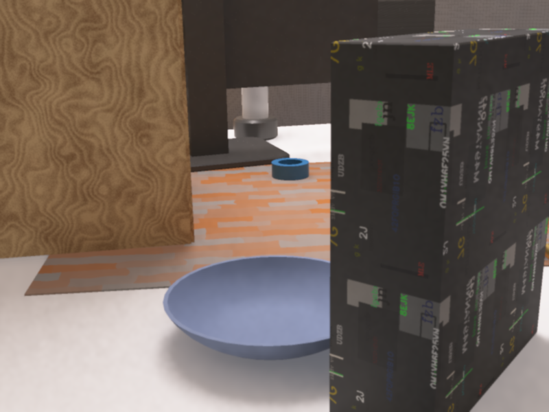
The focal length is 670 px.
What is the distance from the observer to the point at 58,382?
0.408 meters

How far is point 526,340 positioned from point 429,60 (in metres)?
0.235

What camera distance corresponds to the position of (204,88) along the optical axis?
947 millimetres

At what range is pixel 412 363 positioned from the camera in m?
0.328

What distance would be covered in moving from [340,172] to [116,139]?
1.070 feet

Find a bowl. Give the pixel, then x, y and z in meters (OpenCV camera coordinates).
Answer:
[255,306], at (-0.014, 0.074, 0.497)

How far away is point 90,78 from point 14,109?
7.0cm

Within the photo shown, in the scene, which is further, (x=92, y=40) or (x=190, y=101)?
(x=190, y=101)

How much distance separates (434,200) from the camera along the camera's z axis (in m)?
0.300

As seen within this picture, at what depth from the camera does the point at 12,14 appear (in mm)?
557

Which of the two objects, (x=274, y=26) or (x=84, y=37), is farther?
(x=274, y=26)

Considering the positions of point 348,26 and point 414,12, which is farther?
point 414,12

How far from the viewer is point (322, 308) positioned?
488 mm

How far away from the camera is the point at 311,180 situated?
2.836 ft

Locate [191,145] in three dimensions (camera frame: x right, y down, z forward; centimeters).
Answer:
(-11.9, -8.7, 96.4)

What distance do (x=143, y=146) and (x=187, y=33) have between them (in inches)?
14.24

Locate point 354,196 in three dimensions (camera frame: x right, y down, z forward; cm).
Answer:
(3.9, -0.4, 32.6)

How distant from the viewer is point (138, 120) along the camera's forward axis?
1.967 feet
